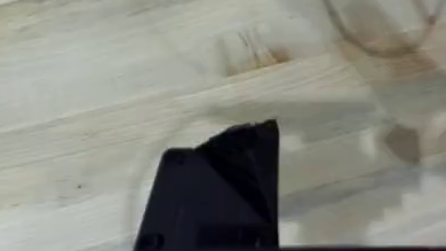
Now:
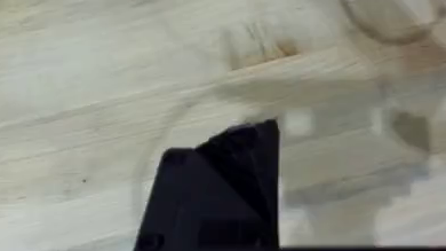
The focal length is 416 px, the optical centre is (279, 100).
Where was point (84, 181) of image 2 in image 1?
[79, 188]
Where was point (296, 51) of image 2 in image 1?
[288, 57]
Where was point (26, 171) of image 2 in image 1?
[21, 178]
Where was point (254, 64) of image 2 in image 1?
[248, 71]
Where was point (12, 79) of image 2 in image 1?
[8, 87]
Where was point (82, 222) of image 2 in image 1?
[77, 229]
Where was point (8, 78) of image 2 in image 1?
[5, 86]
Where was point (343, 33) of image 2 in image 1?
[333, 41]
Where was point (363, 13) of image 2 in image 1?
[352, 21]
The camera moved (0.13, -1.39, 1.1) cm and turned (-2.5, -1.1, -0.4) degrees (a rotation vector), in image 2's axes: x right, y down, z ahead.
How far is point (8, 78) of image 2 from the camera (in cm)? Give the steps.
In image 1: (5, 86)
Lens distortion: small
Without the rotation = (5, 86) rotated by (2.5, 1.1, 0.4) degrees = (16, 66)
Parallax in y = 66 - 78 = -12 px
Pixels from centre = 66 - 100 = -34 px
Depth = (focal length * move down - pixels from centre * move ahead) / parallax = (416 * (-1.39) - (-34) * 1.1) / (-12) = (-578.24 - (-37.4)) / (-12) = -540.84 / (-12) = 45.1 cm
